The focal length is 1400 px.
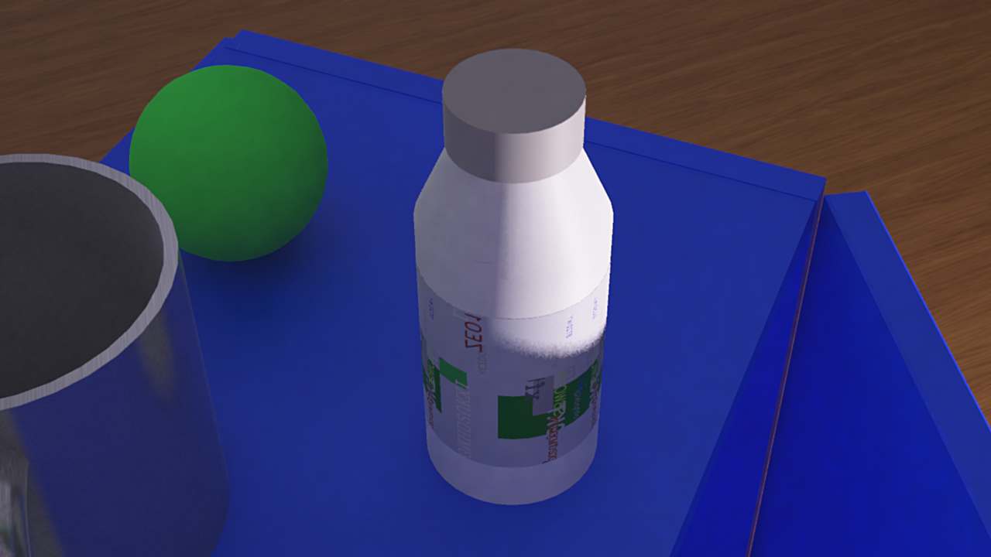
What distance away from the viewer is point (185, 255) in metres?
0.42

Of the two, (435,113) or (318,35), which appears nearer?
(435,113)

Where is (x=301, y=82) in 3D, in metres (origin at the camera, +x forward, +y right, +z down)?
(0.486, -0.067, -0.068)

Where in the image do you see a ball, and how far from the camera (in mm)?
[231, 161], 381 mm

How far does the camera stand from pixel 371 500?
1.166 feet

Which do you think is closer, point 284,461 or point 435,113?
point 284,461

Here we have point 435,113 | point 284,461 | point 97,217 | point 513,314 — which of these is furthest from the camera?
point 435,113

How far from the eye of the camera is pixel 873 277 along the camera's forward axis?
0.41 meters

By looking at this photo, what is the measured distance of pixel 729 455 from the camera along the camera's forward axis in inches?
20.98

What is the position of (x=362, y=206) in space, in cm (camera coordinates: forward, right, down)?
(43.8, -4.1, -2.3)

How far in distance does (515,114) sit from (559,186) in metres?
0.02

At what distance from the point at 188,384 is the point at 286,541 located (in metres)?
0.06

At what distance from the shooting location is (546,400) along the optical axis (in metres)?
0.33

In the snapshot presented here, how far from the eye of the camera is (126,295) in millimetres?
349

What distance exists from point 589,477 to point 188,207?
0.431 feet

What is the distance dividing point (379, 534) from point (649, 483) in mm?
70

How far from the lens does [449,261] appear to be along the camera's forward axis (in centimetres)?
30.4

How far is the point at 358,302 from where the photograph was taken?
1.336ft
